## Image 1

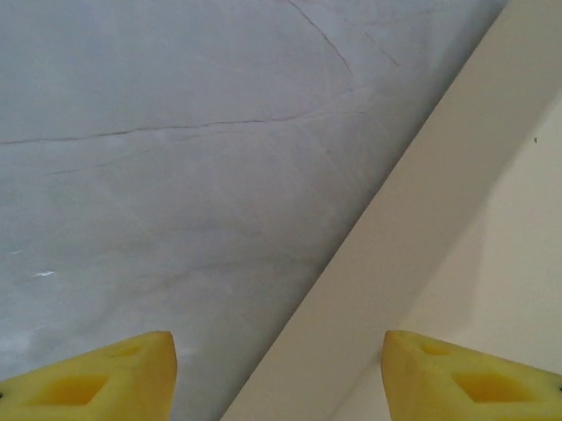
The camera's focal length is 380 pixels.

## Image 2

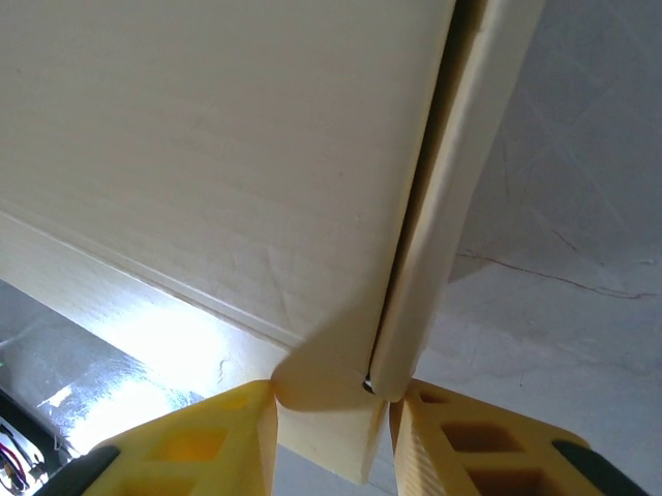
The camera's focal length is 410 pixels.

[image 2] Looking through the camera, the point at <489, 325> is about 10.4 centimetres away.
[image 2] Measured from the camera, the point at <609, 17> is 7.1 centimetres away.
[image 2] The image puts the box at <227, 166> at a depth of 7.8 centimetres.
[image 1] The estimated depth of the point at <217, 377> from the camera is 13.3 centimetres.
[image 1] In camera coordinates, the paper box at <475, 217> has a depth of 9.5 centimetres.
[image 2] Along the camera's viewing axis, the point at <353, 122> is 6.4 centimetres out.
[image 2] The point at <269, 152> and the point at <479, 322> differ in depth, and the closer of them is the point at <269, 152>.
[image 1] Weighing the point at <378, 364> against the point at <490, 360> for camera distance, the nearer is the point at <490, 360>.
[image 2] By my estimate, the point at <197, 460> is 7.3 centimetres from the camera.
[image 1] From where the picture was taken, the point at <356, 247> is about 12.3 centimetres away.
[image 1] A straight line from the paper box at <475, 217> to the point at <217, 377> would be 9.9 centimetres long.
